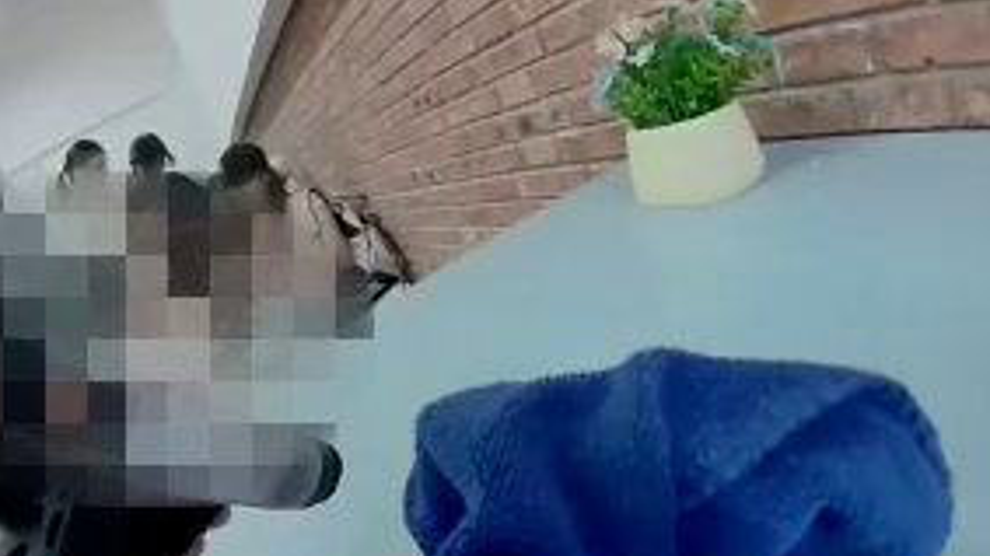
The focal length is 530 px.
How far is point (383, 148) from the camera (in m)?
1.505
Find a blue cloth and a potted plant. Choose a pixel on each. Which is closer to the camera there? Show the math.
Blue cloth: at (568, 498), depth ≈ 9.2 cm
Potted plant: at (683, 64), depth ≈ 42.4 cm
Depths: 9.2 < 42.4
Closer: blue cloth
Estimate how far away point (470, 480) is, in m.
0.095
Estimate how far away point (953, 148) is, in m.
0.377
